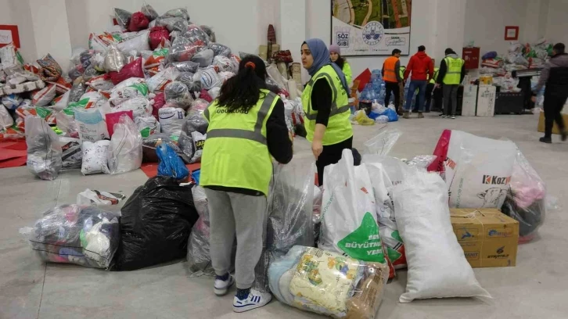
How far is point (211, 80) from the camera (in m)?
6.30
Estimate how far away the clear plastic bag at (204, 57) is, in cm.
687.5
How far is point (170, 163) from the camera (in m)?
2.77
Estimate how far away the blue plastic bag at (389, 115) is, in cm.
799.2
